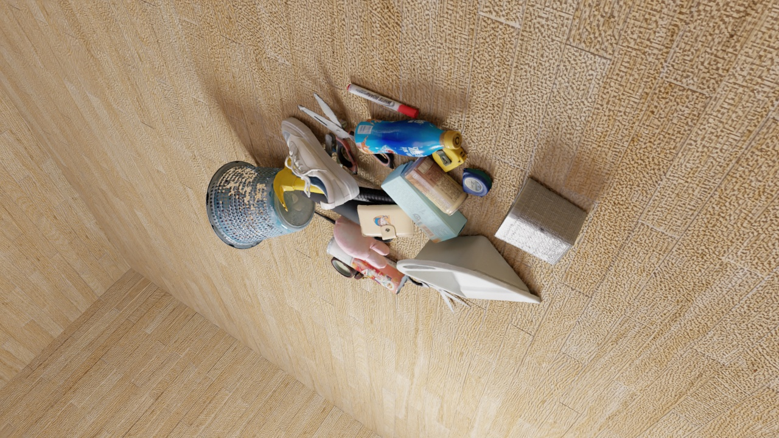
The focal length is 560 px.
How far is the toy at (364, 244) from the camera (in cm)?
133.2
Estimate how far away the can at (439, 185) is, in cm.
104.3
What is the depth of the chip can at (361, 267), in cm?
142.4
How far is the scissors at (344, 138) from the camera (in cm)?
111.1
